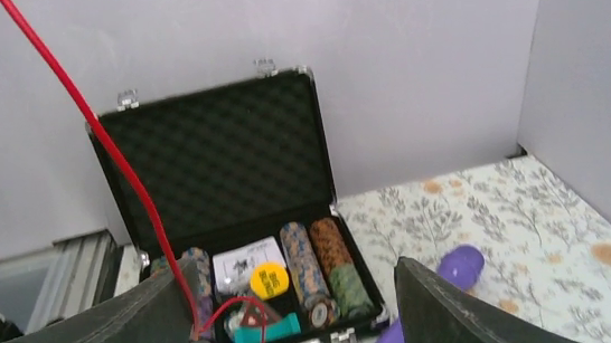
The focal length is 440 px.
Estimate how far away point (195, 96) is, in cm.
56.0
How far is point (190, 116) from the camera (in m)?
0.572
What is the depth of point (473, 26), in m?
0.646
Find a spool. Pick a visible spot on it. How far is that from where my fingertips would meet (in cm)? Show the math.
Where the fingertips would meet: at (296, 268), depth ≈ 14.9 cm
Spool: at (306, 274), depth ≈ 55.0 cm
Ahead = object depth - fingertip depth = 55.0 - 14.9 = 40.1 cm
Right of the fingertips ≈ 0.9 cm
Down from the fingertips ≈ 5.9 cm
Straight-line distance = √(ahead² + right² + down²) = √(40.1² + 0.9² + 5.9²) = 40.5 cm
